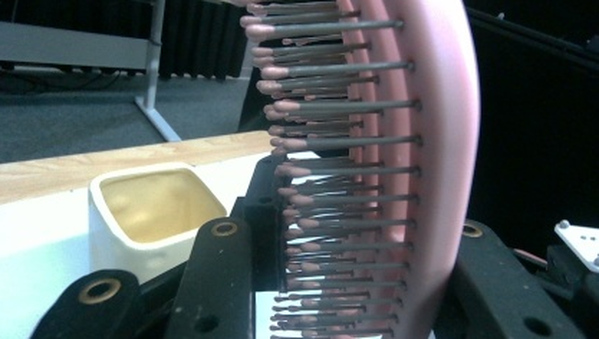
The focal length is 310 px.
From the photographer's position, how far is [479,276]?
0.06m

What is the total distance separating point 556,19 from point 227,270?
3.748 feet

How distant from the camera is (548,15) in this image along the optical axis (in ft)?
2.80

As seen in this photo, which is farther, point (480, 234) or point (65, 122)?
point (65, 122)

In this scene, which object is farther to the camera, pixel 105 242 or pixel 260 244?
pixel 105 242

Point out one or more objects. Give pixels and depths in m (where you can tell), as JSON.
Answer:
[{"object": "bristles", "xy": [332, 213]}, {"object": "cup", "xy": [148, 213], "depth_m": 0.271}]

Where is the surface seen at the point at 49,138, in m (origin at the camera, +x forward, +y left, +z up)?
(1.324, 1.071, 0.133)

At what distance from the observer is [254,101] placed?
150.1 centimetres

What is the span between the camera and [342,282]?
0.255 feet

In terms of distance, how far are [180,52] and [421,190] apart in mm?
2341

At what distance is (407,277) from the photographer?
0.07m

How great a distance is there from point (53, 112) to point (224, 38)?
1211 mm

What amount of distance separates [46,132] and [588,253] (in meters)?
1.74

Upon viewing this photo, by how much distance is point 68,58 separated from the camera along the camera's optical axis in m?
1.39

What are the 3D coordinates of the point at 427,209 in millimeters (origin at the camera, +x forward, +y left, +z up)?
(63, -26, -8)

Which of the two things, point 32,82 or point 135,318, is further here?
point 32,82

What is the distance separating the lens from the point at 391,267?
71 mm

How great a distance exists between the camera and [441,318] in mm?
71
